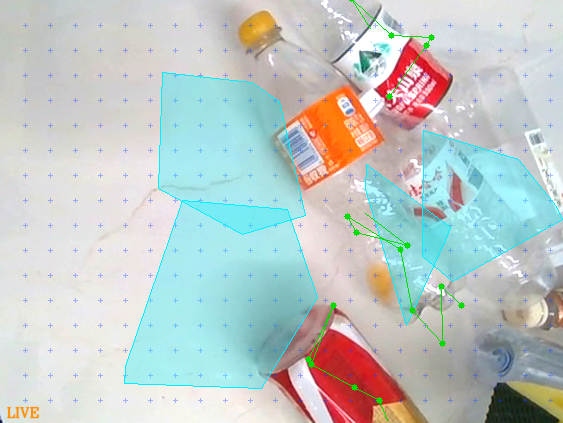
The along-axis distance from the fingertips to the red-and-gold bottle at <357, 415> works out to 15 centimeters.
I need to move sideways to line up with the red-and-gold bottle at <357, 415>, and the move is 7 centimeters right.
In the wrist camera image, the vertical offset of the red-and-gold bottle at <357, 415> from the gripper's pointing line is 16 centimeters down.
